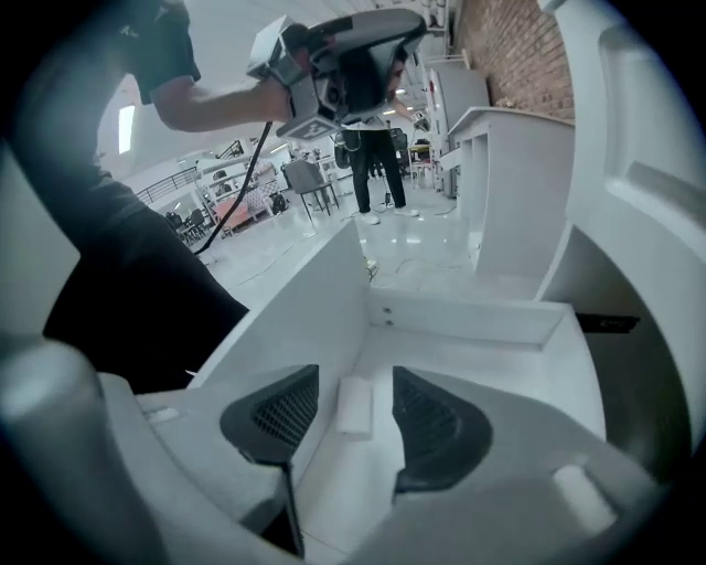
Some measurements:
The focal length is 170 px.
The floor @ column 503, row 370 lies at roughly 0.17 meters from the camera.
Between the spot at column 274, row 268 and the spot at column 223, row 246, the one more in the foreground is the spot at column 274, row 268.
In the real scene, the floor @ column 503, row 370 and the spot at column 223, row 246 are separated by 3.49 meters, point to point.
